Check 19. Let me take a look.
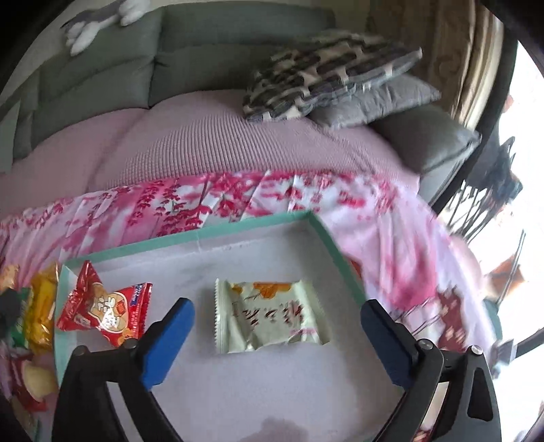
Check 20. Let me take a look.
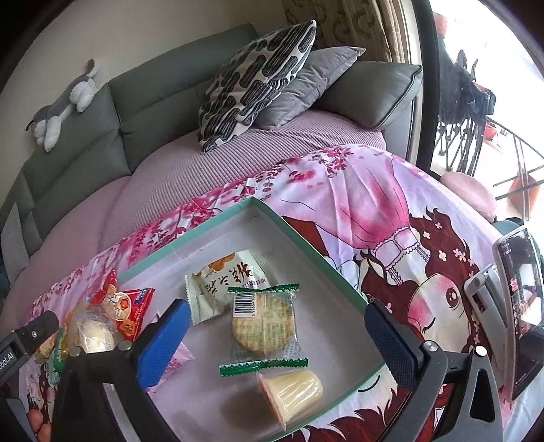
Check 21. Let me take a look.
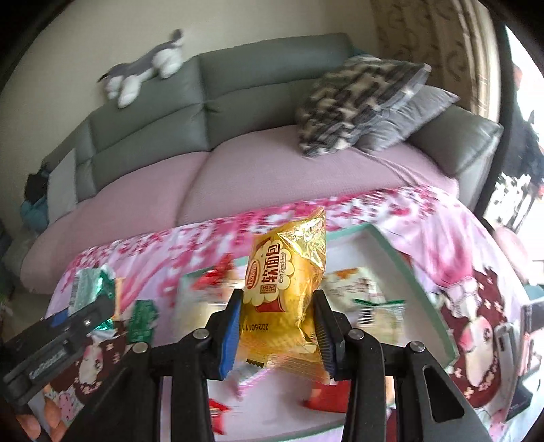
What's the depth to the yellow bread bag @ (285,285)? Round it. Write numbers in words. Four inches
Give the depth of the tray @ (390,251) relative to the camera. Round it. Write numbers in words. Ten inches
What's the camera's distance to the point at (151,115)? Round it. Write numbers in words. Thirty inches
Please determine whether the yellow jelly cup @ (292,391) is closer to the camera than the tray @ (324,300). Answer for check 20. Yes
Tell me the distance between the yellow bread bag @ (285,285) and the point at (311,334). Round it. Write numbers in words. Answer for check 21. One inch
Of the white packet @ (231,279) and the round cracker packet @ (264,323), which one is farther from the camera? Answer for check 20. The white packet
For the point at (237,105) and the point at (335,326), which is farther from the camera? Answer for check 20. The point at (237,105)
